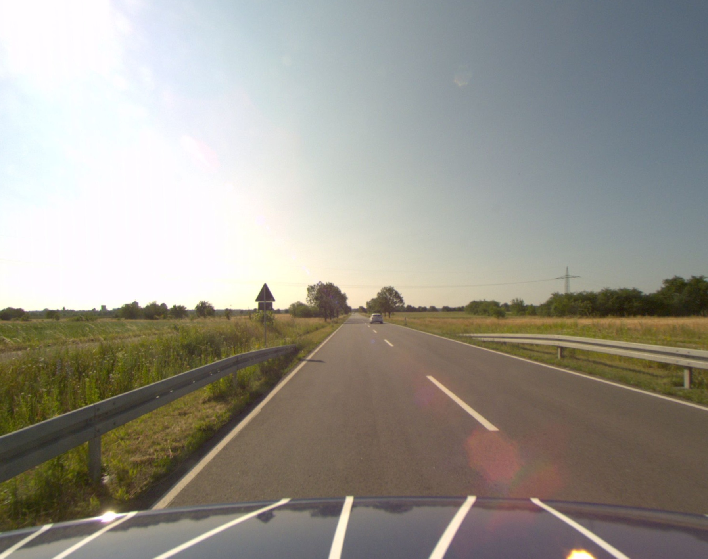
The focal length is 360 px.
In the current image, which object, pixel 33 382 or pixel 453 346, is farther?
pixel 453 346

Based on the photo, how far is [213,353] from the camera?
1171cm

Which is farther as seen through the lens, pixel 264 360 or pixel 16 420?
pixel 264 360

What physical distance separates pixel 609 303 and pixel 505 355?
73.8 metres

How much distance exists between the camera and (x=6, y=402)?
5200 mm

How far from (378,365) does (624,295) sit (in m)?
80.8

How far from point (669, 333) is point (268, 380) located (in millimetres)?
17620

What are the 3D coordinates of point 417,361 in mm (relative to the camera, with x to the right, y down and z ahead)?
(2028, 2682, 11552)

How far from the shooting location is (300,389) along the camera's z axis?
7.93 m

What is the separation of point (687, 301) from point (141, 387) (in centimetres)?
9221

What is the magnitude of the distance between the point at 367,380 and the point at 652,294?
284 feet

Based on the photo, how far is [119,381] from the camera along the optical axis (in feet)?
21.4

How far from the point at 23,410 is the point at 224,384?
294 cm

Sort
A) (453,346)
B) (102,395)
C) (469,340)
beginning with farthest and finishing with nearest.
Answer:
(469,340)
(453,346)
(102,395)

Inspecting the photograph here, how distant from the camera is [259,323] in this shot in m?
22.5

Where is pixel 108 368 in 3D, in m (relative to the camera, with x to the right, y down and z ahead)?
(-5.07, 1.84, 7.23)

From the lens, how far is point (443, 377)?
8.78 meters

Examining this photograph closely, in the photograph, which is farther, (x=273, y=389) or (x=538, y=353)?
(x=538, y=353)

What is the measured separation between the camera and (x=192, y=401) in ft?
16.5

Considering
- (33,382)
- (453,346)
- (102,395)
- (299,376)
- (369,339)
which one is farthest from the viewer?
(369,339)

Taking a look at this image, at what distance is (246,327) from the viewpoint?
17.9 metres

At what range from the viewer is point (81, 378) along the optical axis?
6426 millimetres

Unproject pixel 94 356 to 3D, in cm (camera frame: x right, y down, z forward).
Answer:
(-571, 170, 774)
